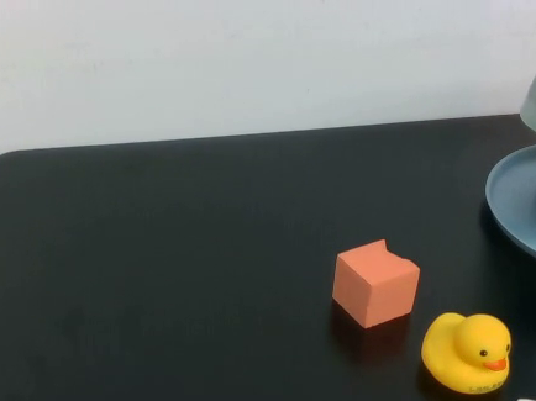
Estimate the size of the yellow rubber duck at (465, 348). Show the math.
Physical size ≈ 4.7 cm
Edge pixels: (463, 393), (468, 316)
Size in the image = √((468 − 463)² + (393 − 316)²) = 77 px
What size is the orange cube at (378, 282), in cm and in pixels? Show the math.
Physical size ≈ 5.8 cm
Edge pixels: (334, 297), (418, 269)
Size in the image = √((418 − 334)² + (297 − 269)²) = 89 px
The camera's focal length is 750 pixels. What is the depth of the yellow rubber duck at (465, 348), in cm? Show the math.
Depth = focal length × physical size ÷ size in the image = 750 × 4.7 ÷ 77 = 45.8 cm
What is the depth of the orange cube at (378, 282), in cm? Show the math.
Depth = focal length × physical size ÷ size in the image = 750 × 5.8 ÷ 89 = 48.9 cm
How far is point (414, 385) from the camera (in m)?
0.46
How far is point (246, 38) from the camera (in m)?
0.65
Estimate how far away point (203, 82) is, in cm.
67.3
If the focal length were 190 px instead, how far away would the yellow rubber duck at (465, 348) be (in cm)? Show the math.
Depth = focal length × physical size ÷ size in the image = 190 × 4.7 ÷ 77 = 11.6 cm
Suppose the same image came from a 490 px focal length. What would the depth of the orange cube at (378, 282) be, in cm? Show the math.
Depth = focal length × physical size ÷ size in the image = 490 × 5.8 ÷ 89 = 31.9 cm
